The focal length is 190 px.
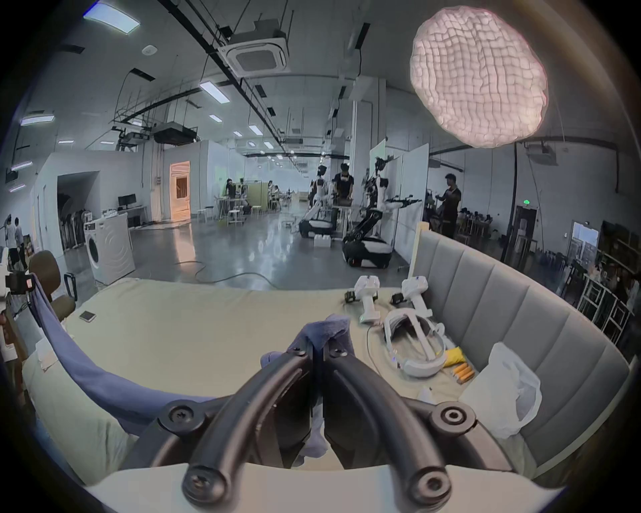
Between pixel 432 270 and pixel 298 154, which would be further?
pixel 298 154

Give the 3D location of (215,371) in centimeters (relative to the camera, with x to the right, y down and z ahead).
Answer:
(-32.2, 35.3, 45.5)

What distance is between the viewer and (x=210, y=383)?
0.412m

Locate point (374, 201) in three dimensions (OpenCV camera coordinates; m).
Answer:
(0.737, -0.769, 2.485)

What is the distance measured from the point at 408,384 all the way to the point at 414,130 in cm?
732.3

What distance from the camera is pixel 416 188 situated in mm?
2400

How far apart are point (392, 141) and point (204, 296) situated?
6650mm

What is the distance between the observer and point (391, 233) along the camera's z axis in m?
3.457

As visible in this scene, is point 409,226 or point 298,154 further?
point 298,154

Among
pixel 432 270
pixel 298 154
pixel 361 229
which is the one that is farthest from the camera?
pixel 298 154

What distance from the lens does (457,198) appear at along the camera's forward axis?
317.3 cm

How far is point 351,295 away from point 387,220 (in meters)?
3.170

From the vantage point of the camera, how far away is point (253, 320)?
72.6 cm

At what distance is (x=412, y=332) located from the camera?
658mm

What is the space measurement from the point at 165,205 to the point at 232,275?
19.926 ft

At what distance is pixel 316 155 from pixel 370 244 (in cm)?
489.9

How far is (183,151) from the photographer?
498.5cm

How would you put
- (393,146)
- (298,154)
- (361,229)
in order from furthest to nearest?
(298,154)
(393,146)
(361,229)

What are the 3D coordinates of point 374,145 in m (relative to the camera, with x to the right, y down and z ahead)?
(1.654, -3.446, 5.054)

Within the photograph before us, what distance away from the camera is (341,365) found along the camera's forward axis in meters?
0.077

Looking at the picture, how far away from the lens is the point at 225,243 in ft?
11.192

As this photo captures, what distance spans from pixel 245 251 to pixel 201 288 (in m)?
2.216

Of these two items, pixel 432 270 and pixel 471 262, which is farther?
pixel 432 270
